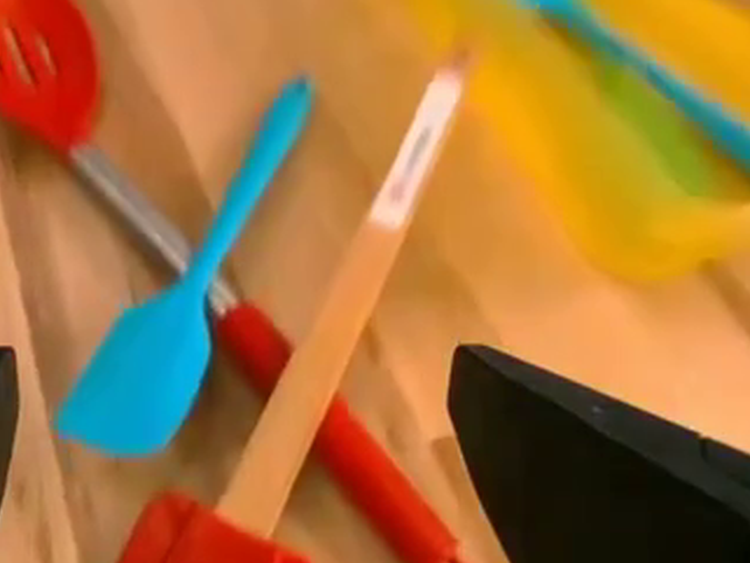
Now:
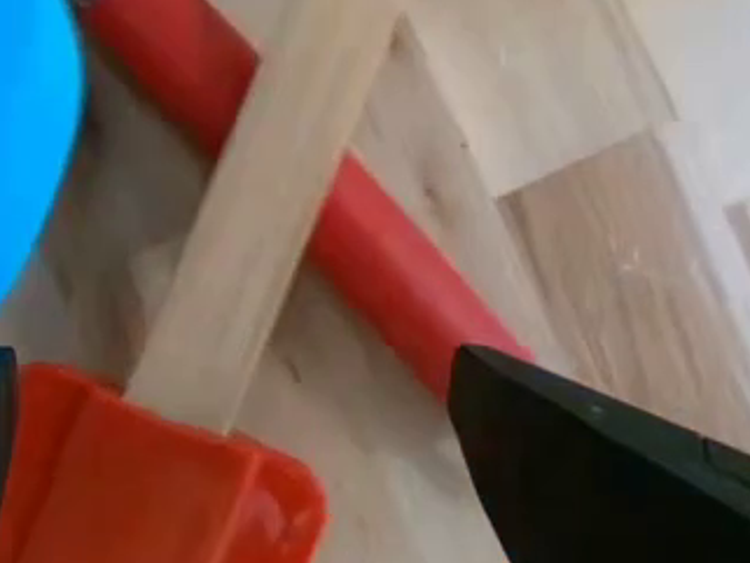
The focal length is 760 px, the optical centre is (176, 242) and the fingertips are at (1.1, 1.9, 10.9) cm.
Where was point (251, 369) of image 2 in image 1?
[282, 503]
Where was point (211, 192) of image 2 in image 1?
[267, 408]
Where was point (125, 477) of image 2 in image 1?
[209, 558]
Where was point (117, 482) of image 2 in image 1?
[206, 556]
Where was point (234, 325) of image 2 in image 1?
[274, 477]
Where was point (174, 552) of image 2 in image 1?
out of view
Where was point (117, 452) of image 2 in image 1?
[207, 543]
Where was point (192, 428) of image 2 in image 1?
[249, 531]
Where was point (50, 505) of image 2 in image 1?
out of view
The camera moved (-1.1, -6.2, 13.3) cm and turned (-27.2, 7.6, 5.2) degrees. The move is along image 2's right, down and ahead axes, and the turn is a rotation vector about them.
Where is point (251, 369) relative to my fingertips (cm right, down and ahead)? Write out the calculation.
Same point in image 1: (282, 503)
Lens distortion: small
Corrected for the turn = (282, 503) rotated by (27.2, -7.6, -5.2) degrees = (182, 126)
Disparity in y = 126 - 369 = -243 px
Pixels from centre = 126 - 242 = -116 px
Depth = (focal length · move down - pixels from centre · move ahead) / disparity = (760 · (-6.2) - (-116) · 13.3) / (-243) = (-4712 - (-1542.8)) / (-243) = -3169.2 / (-243) = 13.0 cm
Right of the camera = (x - centre x) · depth / focal length = (251 - 176) · 13.0 / 760 = 1.3 cm
Down from the camera = (y - centre y) · depth / focal length = (369 - 242) · 13.0 / 760 = 2.2 cm
Offset = (right, down, depth) - fingertips = (1.3, 2.2, 13.0) - (1.1, 1.9, 10.9) = (0.2, 0.3, 2.1) cm
Between the fingers? no
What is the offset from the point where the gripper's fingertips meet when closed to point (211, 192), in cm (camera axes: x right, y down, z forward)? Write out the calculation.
Same point in image 1: (267, 408)
Lens distortion: small
Corrected for the turn = (267, 408) rotated by (27.2, -7.6, -5.2) degrees = (162, 36)
Disparity in y = 36 - 192 = -156 px
Pixels from centre = 36 - 242 = -206 px
Depth = (focal length · move down - pixels from centre · move ahead) / disparity = (760 · (-6.2) - (-206) · 13.3) / (-156) = (-4712 - (-2739.8)) / (-156) = -1972.2 / (-156) = 12.6 cm
Right of the camera = (x - centre x) · depth / focal length = (211 - 176) · 12.6 / 760 = 0.6 cm
Down from the camera = (y - centre y) · depth / focal length = (192 - 242) · 12.6 / 760 = -0.8 cm
Offset = (right, down, depth) - fingertips = (0.6, -0.8, 12.6) - (1.1, 1.9, 10.9) = (-0.5, -2.7, 1.7) cm
Between the fingers? no
